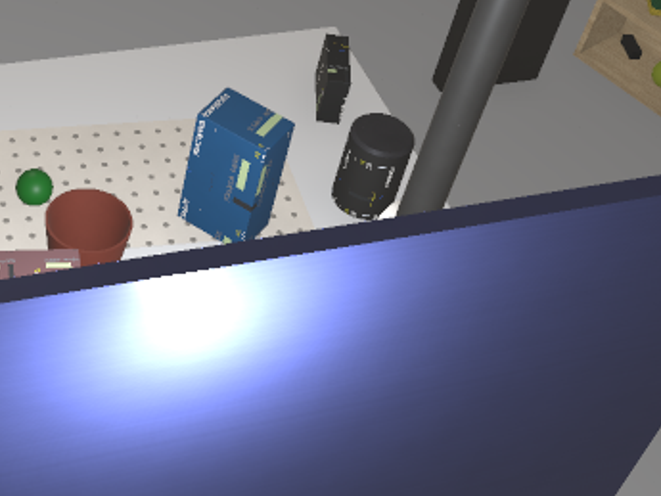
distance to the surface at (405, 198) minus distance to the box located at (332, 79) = -0.8 ft
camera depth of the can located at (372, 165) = 5.1 ft
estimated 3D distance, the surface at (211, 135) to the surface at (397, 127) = 0.8 ft
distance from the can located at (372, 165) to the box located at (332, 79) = 0.6 ft
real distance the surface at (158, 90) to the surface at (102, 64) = 0.3 ft
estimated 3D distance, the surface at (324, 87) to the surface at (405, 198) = 1.0 ft
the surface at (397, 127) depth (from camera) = 5.1 ft
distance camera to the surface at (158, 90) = 5.5 ft
